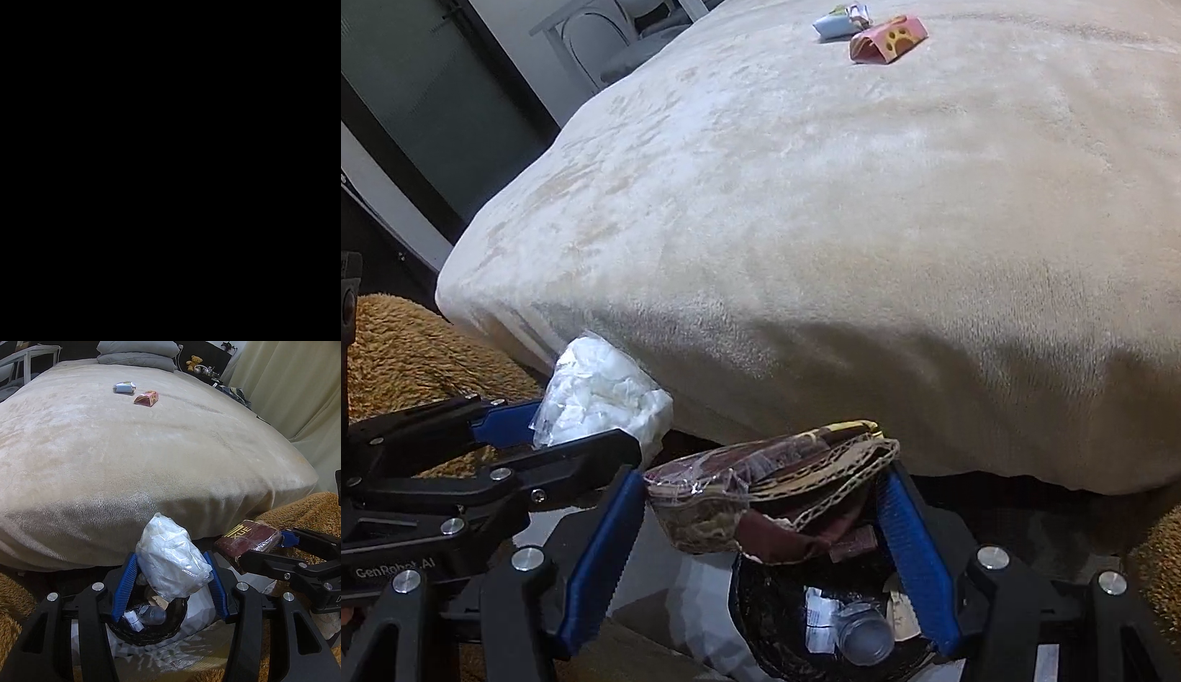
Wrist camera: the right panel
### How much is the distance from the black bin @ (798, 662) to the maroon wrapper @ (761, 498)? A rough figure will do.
about 0.43 metres

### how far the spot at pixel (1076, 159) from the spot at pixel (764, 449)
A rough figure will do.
about 0.20 metres

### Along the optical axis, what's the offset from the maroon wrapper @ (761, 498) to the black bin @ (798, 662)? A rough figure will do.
about 0.30 metres

